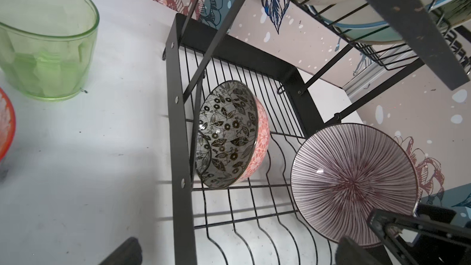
Q: In the hand cam, gripper up or down to aim squarely at the dish rack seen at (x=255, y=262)?
A) down
B) up
A: A)
Q: How far laterally do the gripper fingers have to travel to be aligned with the dish rack?
A) right: 24 millimetres
B) left: 24 millimetres
A: A)
Q: Along the approach direction, how far must the gripper still advance to reach the dish rack?
A) 308 millimetres
B) 89 millimetres
C) 166 millimetres
D) 48 millimetres
A: B)
